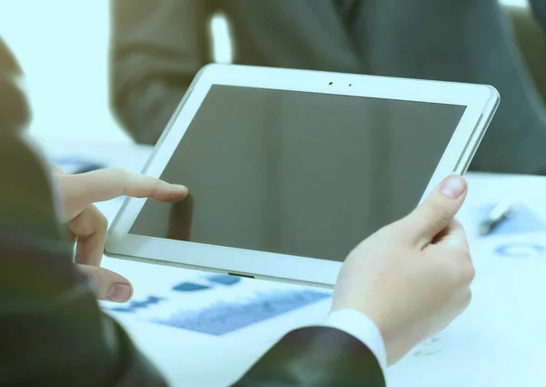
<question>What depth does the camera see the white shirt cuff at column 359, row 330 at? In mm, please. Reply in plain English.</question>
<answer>Roughly 714 mm.</answer>
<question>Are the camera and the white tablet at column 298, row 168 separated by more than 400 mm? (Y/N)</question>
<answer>Y.</answer>
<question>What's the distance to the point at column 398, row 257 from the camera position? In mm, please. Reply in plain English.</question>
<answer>Looks like 756 mm.</answer>
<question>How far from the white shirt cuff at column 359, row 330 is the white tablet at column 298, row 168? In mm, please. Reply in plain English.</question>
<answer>Somewhere around 219 mm.</answer>
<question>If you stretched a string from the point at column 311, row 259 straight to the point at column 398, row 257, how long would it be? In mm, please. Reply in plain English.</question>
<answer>I'd say 118 mm.</answer>
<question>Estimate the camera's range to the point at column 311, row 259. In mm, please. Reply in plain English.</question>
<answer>The camera is 861 mm from the point at column 311, row 259.</answer>
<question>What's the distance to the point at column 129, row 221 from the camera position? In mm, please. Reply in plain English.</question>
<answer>Maybe 930 mm.</answer>
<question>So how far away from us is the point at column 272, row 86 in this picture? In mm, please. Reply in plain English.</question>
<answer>It's roughly 963 mm from the lens.</answer>
